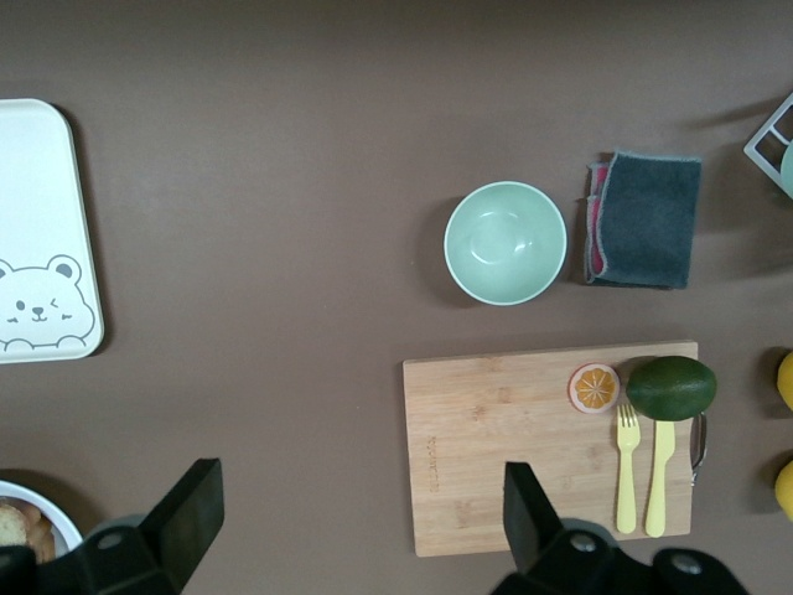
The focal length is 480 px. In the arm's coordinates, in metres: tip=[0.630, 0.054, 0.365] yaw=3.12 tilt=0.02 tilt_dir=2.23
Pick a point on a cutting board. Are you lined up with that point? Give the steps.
Cutting board: at (483, 412)
Spot straight below the gripper: (383, 311)
Gap right in the picture: about 0.110 m
Gap up in the picture: about -0.114 m
Picture right, in the arm's axes = (cos(yaw), sin(yaw)) = (cos(3.12), sin(3.12)) = (-1.000, 0.022)
Picture up, in the arm's axes = (-sin(yaw), cos(yaw)) = (-0.022, -1.000)
Move = gap right * picture right + gap up * picture up = 0.110 * (-1.000, 0.022) + (-0.114) * (-0.022, -1.000) = (-0.107, 0.116) m
New position = tip + move = (0.630, 0.054) + (-0.107, 0.116) = (0.523, 0.170) m
Length of the move = sqrt((-0.107)^2 + 0.116^2) = 0.158 m
Lined up (within 0.02 m)? 0.158 >= 0.02, so no
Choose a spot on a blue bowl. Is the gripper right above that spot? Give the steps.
Blue bowl: at (504, 242)
Spot straight below the gripper: (383, 311)
Gap right in the picture: about 0.129 m
Gap up in the picture: about 0.074 m
Picture right, in the arm's axes = (cos(yaw), sin(yaw)) = (cos(3.12), sin(3.12)) = (-1.000, 0.022)
Picture up, in the arm's axes = (-sin(yaw), cos(yaw)) = (-0.022, -1.000)
Move = gap right * picture right + gap up * picture up = 0.129 * (-1.000, 0.022) + 0.074 * (-0.022, -1.000) = (-0.131, -0.071) m
New position = tip + move = (0.630, 0.054) + (-0.131, -0.071) = (0.499, -0.017) m
Length of the move = sqrt((-0.131)^2 + (-0.071)^2) = 0.149 m
Lined up (within 0.02 m)? 0.149 >= 0.02, so no
